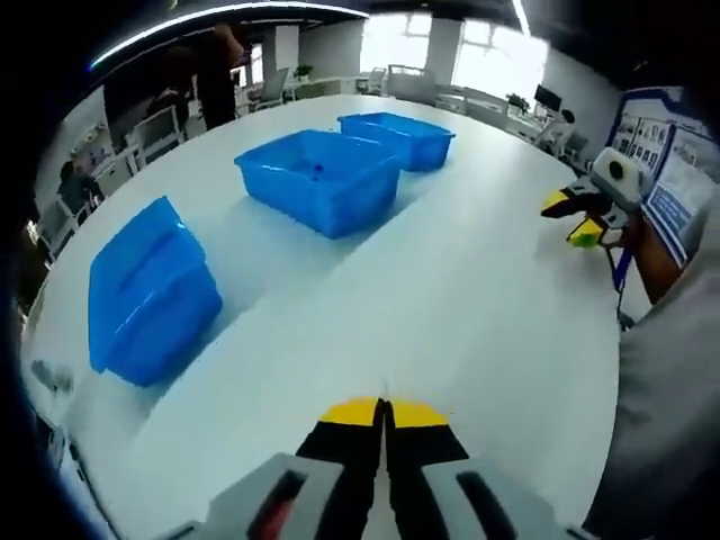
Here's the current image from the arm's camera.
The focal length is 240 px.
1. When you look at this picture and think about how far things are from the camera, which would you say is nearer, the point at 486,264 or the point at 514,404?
the point at 514,404
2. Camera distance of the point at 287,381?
approximately 13.2 cm
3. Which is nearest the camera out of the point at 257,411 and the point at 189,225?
the point at 257,411
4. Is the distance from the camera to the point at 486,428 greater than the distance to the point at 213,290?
no
